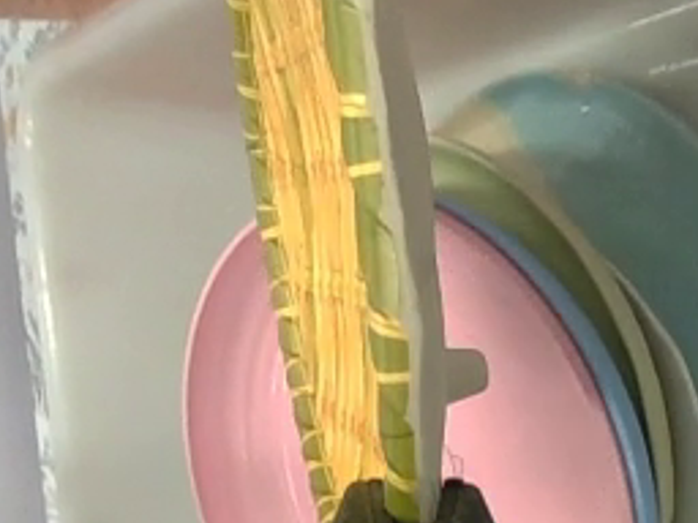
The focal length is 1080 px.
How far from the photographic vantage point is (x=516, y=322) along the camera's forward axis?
30.3 centimetres

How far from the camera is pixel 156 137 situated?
0.509 meters

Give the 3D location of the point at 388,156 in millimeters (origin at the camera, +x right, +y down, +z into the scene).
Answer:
(5, -11, 119)

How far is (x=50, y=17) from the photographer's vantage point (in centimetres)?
47.8

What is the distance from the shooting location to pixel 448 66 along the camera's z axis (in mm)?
433

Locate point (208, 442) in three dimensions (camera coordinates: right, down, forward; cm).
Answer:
(-5.4, 7.0, 41.5)

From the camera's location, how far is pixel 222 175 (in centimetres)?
53.6

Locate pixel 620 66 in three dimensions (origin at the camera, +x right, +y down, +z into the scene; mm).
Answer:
(95, -68, 375)

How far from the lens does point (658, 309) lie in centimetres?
34.8

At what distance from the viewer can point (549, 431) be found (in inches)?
11.90

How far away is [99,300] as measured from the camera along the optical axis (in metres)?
0.500

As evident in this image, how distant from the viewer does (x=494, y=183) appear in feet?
1.063
